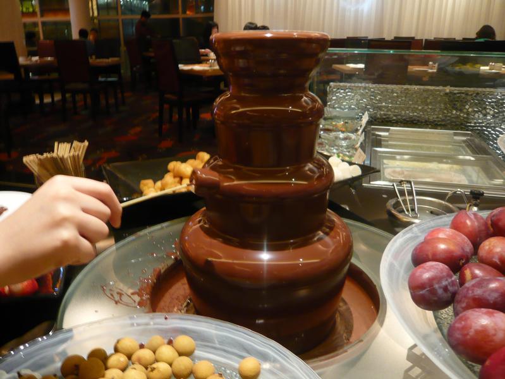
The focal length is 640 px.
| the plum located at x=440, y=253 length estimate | 2.8 inches |
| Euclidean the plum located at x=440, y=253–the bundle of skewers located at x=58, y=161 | 25.6 inches |
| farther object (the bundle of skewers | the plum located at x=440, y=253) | the bundle of skewers |
